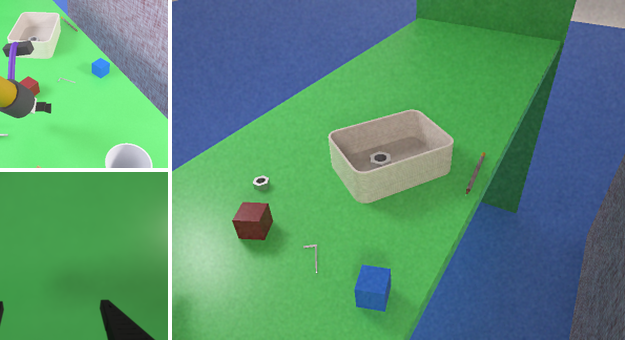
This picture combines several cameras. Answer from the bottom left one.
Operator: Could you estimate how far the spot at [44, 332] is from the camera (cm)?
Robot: 20.4cm
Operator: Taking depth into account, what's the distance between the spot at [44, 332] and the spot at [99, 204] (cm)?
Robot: 12.5cm
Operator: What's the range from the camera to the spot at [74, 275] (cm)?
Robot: 21.1cm
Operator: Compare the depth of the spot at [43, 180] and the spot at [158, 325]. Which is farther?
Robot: the spot at [158, 325]
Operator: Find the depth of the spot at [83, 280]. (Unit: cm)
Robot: 21.5cm
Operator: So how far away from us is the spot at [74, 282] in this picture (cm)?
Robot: 21.2cm
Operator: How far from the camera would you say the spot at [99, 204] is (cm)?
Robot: 21.7cm
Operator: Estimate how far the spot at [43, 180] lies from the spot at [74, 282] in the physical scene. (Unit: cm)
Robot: 9.4cm
